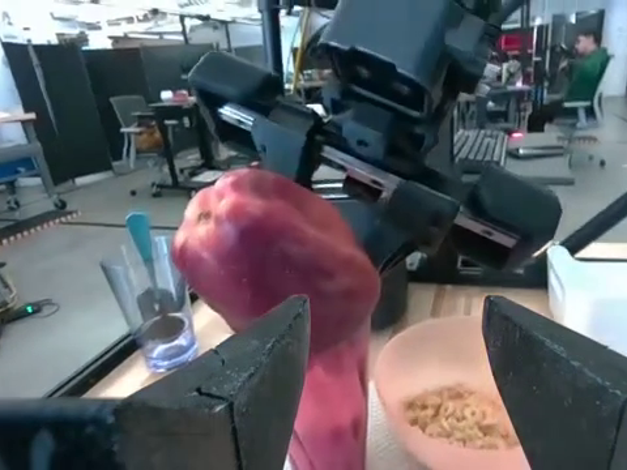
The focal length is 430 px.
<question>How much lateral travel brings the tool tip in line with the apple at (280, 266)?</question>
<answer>3.6 centimeters to the left</answer>
